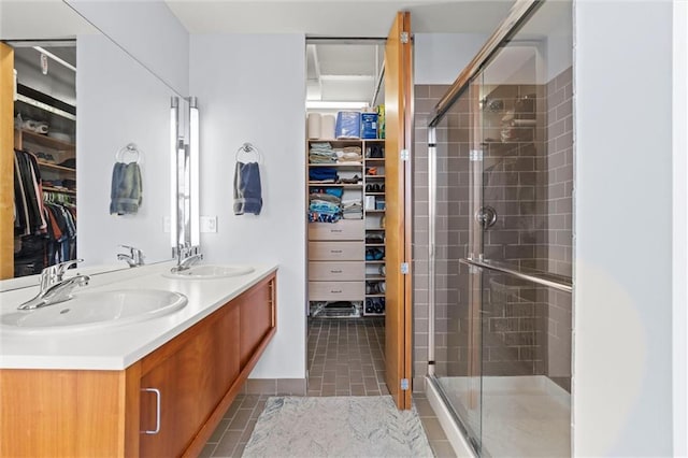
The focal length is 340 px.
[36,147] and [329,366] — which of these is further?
[329,366]

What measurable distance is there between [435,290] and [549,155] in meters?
1.06

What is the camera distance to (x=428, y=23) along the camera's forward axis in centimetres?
216

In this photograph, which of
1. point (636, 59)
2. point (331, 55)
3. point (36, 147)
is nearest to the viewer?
point (636, 59)

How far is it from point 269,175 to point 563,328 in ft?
6.17

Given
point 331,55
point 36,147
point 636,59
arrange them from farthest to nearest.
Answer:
point 331,55
point 36,147
point 636,59

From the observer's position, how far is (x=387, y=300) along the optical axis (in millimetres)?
2375

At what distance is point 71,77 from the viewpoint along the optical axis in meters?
1.31

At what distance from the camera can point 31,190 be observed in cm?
114

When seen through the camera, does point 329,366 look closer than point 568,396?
No

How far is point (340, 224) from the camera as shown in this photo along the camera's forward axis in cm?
373

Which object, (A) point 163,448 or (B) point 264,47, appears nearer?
(A) point 163,448

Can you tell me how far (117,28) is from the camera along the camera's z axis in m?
1.61

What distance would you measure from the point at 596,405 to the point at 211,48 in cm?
265

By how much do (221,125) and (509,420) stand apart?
2.41 m

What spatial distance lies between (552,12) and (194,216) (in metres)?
2.15

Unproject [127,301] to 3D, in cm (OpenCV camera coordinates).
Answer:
(-82, 27, 128)

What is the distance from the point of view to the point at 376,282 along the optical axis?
3.95m

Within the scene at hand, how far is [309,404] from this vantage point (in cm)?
210

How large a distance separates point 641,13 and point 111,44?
6.35 feet

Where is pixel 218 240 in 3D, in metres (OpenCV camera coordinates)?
(-0.85, 0.08, 2.30)

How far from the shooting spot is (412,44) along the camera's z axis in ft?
7.59

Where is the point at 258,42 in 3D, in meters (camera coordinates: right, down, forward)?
(-0.58, -1.26, 2.29)
